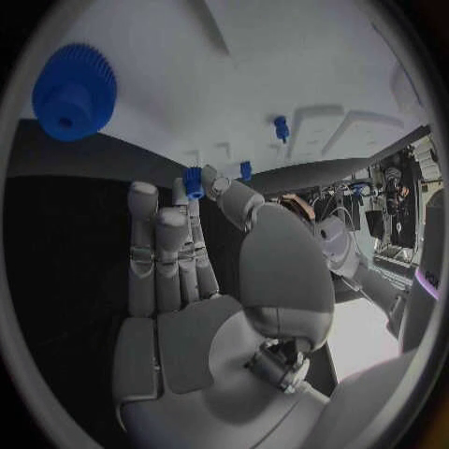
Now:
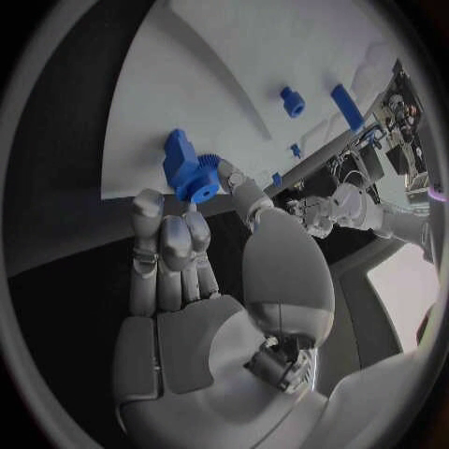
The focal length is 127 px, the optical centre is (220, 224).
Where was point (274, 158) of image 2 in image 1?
[243, 125]
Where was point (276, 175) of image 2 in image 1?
[246, 164]
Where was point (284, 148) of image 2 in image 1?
[263, 112]
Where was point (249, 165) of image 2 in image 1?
[188, 108]
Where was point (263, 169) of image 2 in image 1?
[222, 138]
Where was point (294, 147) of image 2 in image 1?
[280, 121]
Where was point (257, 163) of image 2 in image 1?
[208, 114]
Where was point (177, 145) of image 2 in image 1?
moved
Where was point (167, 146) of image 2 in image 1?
moved
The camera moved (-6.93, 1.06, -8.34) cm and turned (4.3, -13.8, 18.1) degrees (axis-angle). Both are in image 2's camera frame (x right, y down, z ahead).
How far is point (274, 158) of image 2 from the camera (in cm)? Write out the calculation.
Match in image 1: (243, 125)
Lens distortion: too large to triangulate
Estimated depth ≈ 20.0 cm
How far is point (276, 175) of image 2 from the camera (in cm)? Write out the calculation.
Match in image 1: (246, 164)
Lens distortion: too large to triangulate
Estimated depth ≈ 28.3 cm
